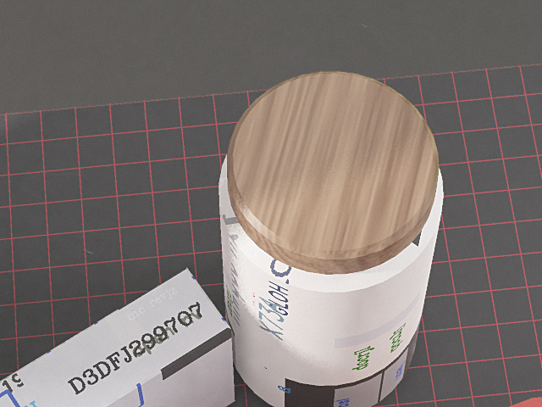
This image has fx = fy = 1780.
Query: depth of the jar at (328,239)
A) 53.6 cm
B) 27.1 cm
Result: A
Query: Find the difference in distance from the camera, the spot at (218,164) versus the spot at (284,231).
A) 10.2 cm
B) 6.1 cm
C) 17.1 cm
Result: C
Query: Depth comparison between the spot at (382,209) and the spot at (63,305): which is farther?
A) the spot at (63,305)
B) the spot at (382,209)
Result: A
Query: Is the spot at (395,287) in excess of 29 cm from the lens?
A) Yes
B) No
Result: A
Query: What's the spatial distance between the jar at (328,239) and the spot at (218,164)?
A) 17.8 cm
B) 9.7 cm
Result: A
Query: How far away from the viewer does the spot at (210,210) sit?
A) 69.9 cm
B) 35.6 cm
Result: A
Query: The spot at (220,202) is how far from the camera?
A) 56.4 cm
B) 100.0 cm
Result: A
